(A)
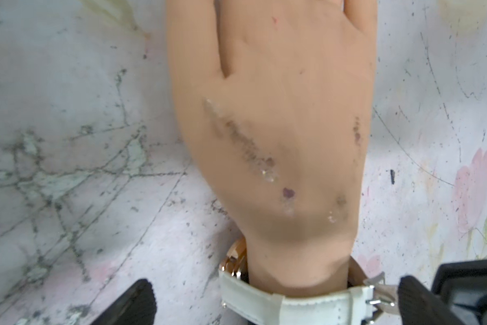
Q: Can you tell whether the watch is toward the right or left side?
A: right
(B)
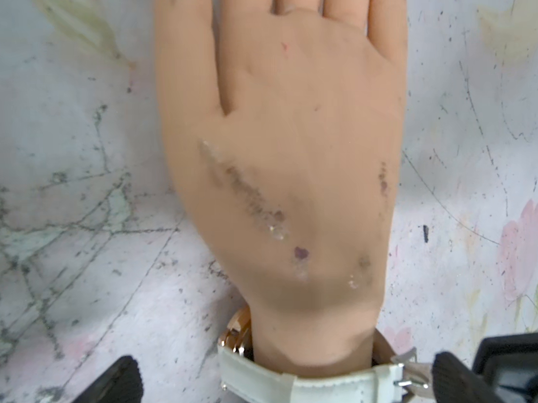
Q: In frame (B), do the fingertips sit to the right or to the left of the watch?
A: left
